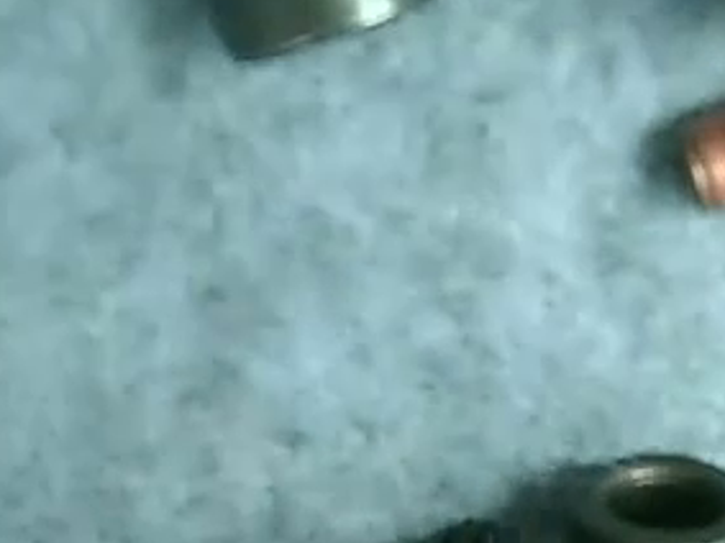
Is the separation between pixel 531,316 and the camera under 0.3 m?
Yes.
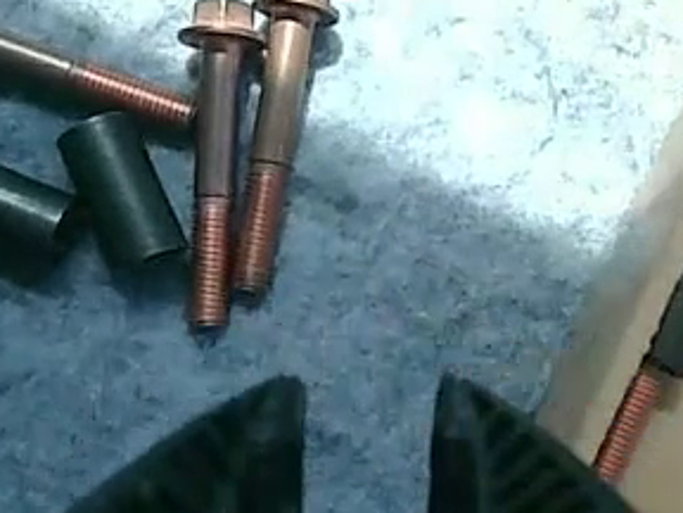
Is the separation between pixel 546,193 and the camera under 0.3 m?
Yes.
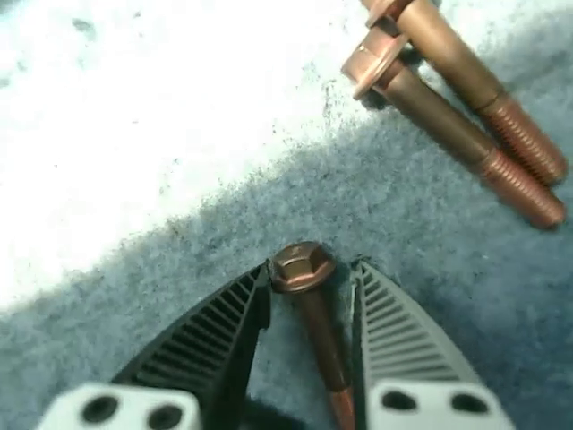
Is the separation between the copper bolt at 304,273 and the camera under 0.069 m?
No.
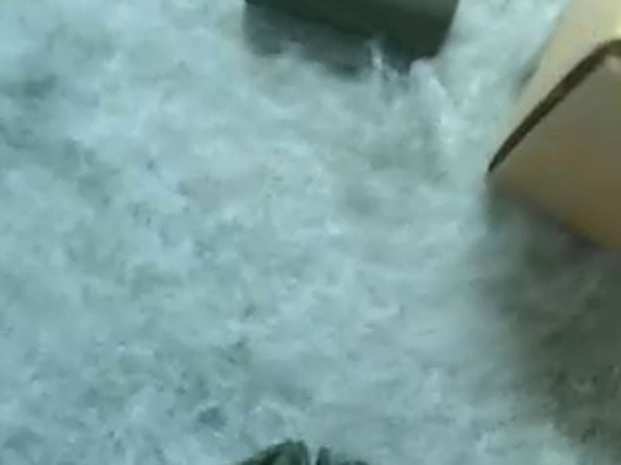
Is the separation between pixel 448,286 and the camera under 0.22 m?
Yes.
